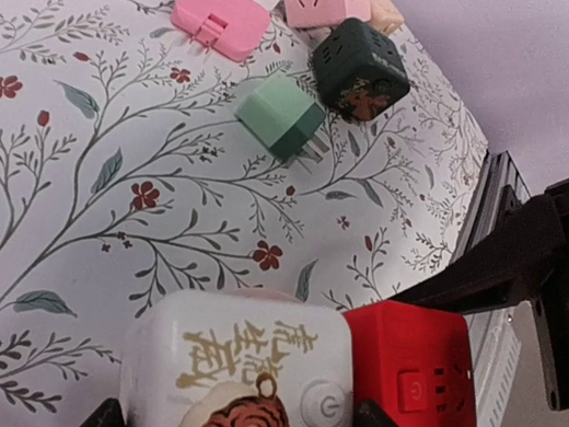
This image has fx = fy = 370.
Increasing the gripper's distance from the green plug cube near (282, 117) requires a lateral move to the left.
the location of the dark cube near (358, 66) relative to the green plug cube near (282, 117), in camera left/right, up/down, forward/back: 0.060 m to the right, 0.051 m up and 0.029 m forward
